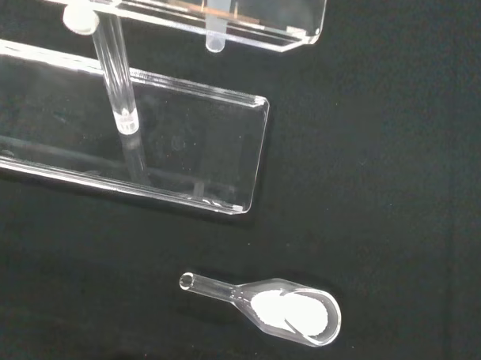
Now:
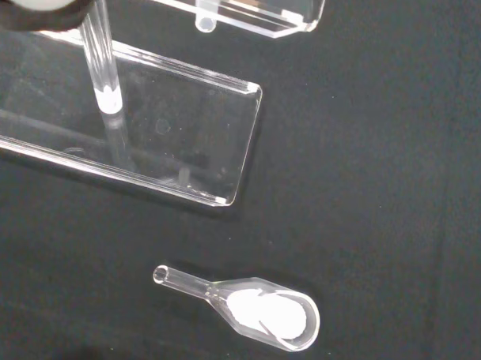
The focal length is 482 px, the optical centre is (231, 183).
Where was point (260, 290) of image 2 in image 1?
[282, 290]
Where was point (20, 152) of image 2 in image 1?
[47, 176]
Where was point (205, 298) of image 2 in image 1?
[230, 300]
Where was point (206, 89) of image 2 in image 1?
[216, 105]
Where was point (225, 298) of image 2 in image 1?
[249, 300]
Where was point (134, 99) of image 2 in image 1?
[150, 119]
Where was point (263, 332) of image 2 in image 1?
[289, 330]
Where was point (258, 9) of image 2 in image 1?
[264, 27]
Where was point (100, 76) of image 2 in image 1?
[118, 99]
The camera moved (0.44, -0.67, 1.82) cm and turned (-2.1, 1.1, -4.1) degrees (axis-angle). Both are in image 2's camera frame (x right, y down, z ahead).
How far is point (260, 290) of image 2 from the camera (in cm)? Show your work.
Match in image 1: (282, 290)
Lens distortion: small
Corrected for the turn = (282, 290) rotated by (2.1, -1.1, 4.1) degrees = (265, 274)
Parallax in y = 274 - 290 = -16 px
Pixels from centre = 274 - 183 = 91 px
Depth = (focal length · move down - pixels from centre · move ahead) / parallax = (482 · (-0.67) - 91 · 1.82) / (-16) = (-322.94 - 165.62) / (-16) = -488.56 / (-16) = 30.5 cm
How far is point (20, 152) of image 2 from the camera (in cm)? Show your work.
Match in image 1: (47, 176)
Lens distortion: small
Corrected for the turn = (47, 176) rotated by (2.1, -1.1, 4.1) degrees = (38, 145)
Parallax in x = 38 - 20 = 18 px
Pixels from centre = 38 - 231 = -193 px
Depth = (focal length · move right - pixels from centre · move ahead) / parallax = (482 · 0.44 - (-193) · 1.82) / 18 = (212.08 - (-351.26)) / 18 = 563.34 / 18 = 31.3 cm
